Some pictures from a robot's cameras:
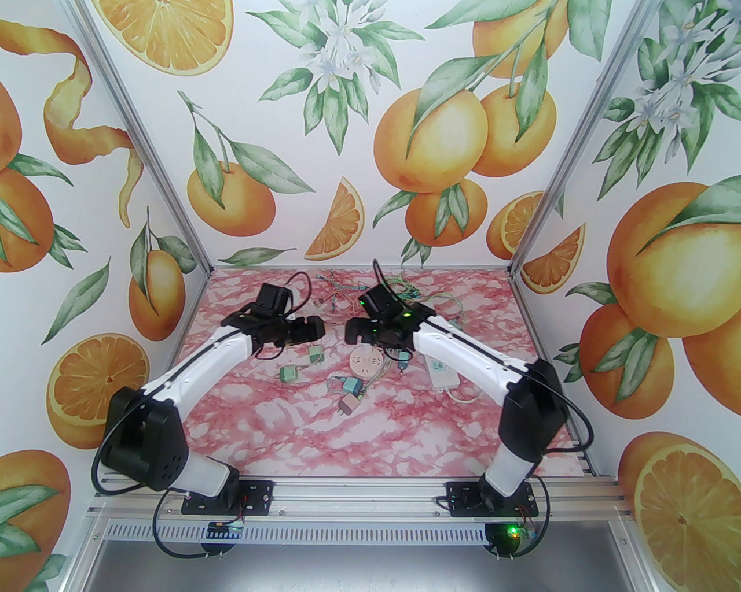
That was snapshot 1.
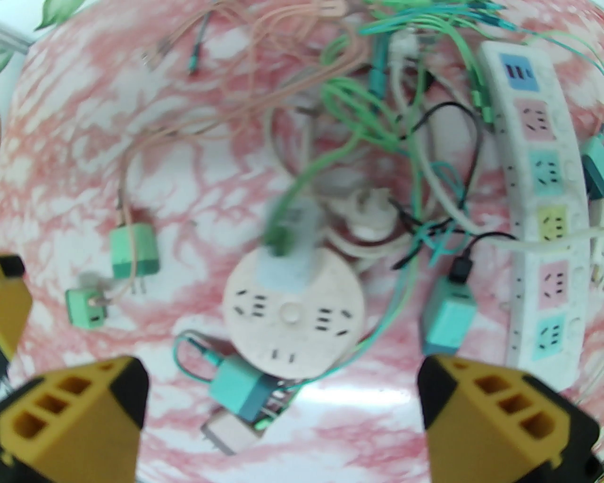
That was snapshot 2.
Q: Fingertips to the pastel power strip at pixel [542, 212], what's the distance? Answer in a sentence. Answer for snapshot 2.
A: Distance is 21.0 centimeters.
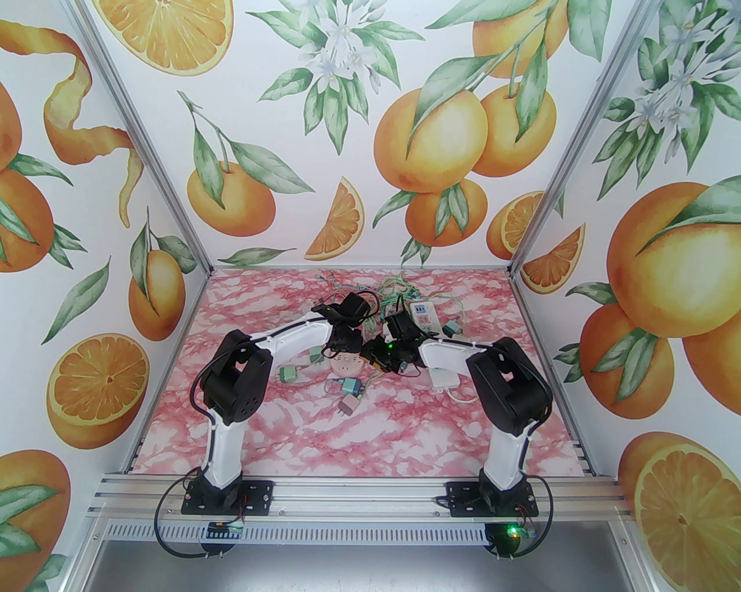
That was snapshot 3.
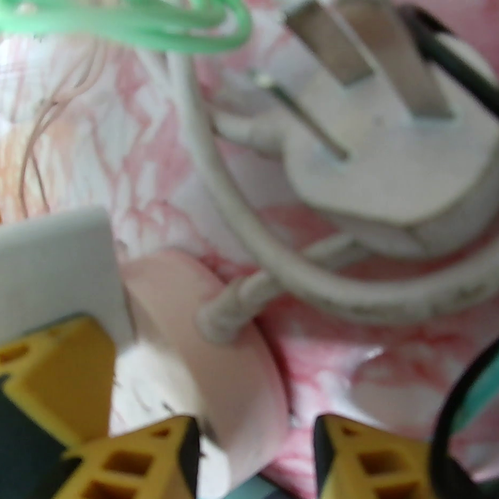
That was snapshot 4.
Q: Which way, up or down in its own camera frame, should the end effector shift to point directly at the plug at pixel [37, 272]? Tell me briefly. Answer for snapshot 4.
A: Needs to go up.
